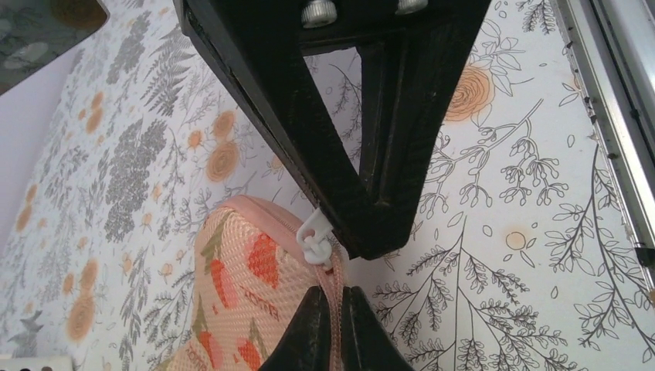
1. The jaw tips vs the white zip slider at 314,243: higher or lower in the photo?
lower
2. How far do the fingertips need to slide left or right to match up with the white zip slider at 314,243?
0.6 centimeters to the left
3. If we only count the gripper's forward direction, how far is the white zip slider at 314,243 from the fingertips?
0.6 centimeters
